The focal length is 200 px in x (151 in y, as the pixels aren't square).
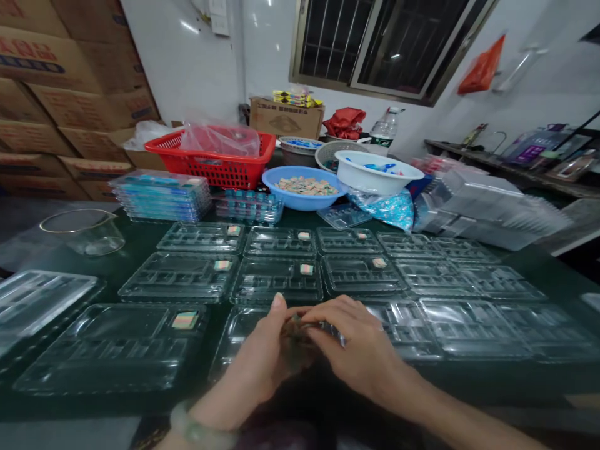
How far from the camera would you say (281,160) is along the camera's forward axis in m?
0.906

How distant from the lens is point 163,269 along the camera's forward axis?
361 mm

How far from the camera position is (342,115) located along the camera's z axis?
115.6 centimetres

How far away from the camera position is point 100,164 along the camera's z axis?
130.5 centimetres

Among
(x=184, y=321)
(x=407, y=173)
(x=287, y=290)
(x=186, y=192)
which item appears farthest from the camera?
(x=407, y=173)

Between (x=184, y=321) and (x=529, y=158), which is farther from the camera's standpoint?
(x=529, y=158)

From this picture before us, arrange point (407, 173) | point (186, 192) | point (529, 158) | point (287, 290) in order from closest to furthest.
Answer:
1. point (287, 290)
2. point (186, 192)
3. point (407, 173)
4. point (529, 158)

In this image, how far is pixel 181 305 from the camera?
1.034ft

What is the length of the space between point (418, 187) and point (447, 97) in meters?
1.676

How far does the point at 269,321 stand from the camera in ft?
0.682

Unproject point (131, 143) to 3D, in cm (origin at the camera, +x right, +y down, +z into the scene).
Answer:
(-98.9, -64.2, 119.1)

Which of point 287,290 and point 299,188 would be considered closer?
point 287,290

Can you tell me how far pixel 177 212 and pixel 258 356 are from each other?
39.2 cm

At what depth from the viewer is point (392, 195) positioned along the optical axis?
550mm

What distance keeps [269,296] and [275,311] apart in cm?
12.3

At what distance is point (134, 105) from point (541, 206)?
1.920 metres

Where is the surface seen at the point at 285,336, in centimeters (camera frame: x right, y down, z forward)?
(-1.5, 16.7, 22.8)

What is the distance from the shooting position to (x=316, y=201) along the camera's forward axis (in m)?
0.577

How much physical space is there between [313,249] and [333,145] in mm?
636

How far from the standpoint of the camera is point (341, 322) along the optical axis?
0.187 meters

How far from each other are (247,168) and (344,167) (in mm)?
292

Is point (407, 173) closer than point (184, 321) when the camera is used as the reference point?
No

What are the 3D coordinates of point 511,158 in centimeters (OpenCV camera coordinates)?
(149.3, -62.5, 129.8)
